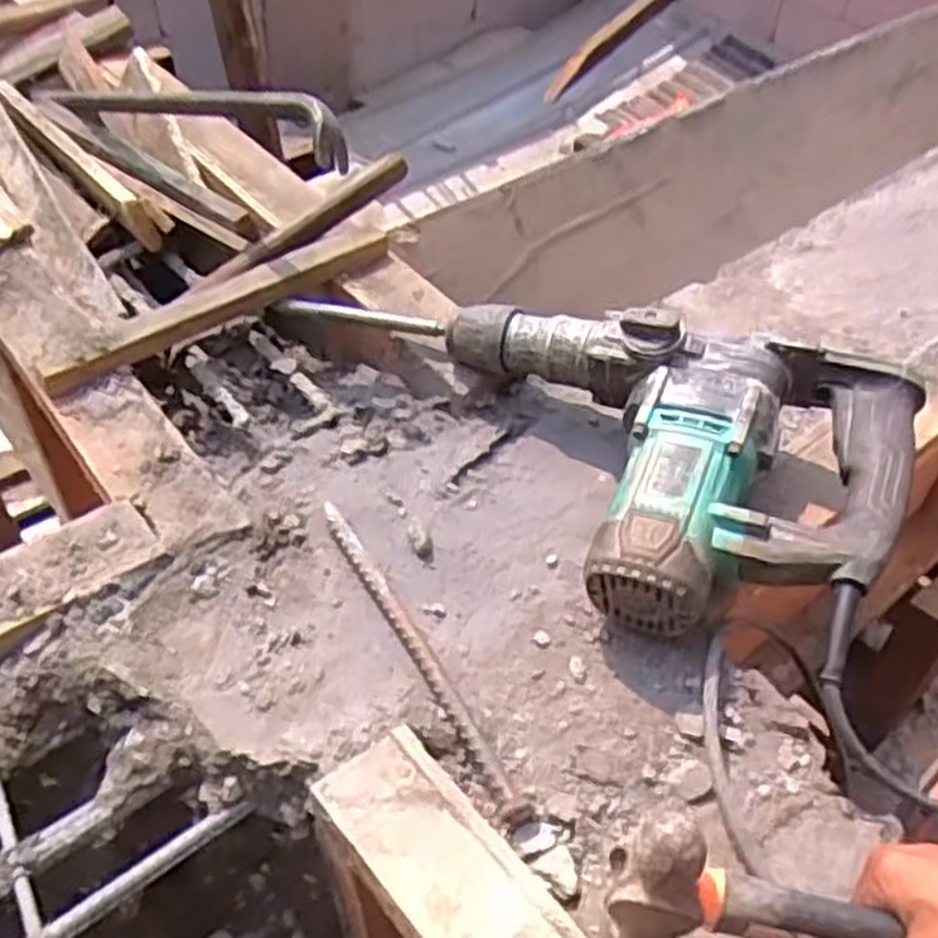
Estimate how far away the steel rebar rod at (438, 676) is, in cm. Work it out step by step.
Opposite edges: (325, 503), (517, 810)
Physical size ≈ 24.2 cm
Apparent size = √((517 − 325)² + (810 − 503)²) = 362 px
Focal length ≈ 950 px
Depth = focal length × physical size / apparent size = 950 × 24.2 / 362 = 63.5 cm
